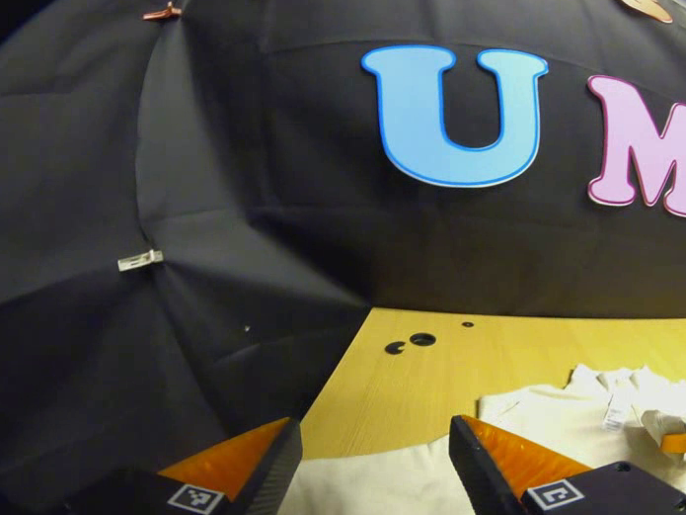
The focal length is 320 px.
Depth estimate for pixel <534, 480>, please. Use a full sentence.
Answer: Relative to the camera, pixel <534, 480> sits at a depth of 6.3 cm.
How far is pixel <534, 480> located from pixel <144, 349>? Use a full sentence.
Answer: Between pixel <534, 480> and pixel <144, 349>, the distance is 65.1 cm.
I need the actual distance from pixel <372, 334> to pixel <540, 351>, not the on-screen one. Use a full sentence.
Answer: The distance separating pixel <372, 334> and pixel <540, 351> is roughly 33.8 cm.
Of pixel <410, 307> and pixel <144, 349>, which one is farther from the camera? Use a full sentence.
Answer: Of pixel <144, 349> and pixel <410, 307>, the one farther from the camera is pixel <410, 307>.
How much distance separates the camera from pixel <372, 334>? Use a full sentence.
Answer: The distance between the lens and pixel <372, 334> is 61.7 cm.
